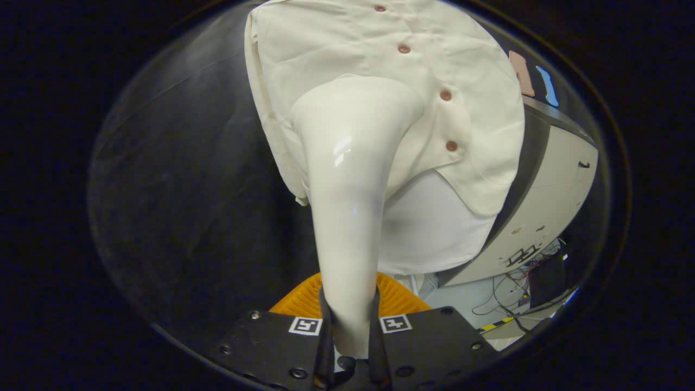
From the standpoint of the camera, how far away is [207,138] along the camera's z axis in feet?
0.73

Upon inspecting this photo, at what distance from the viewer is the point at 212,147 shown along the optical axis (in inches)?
9.22
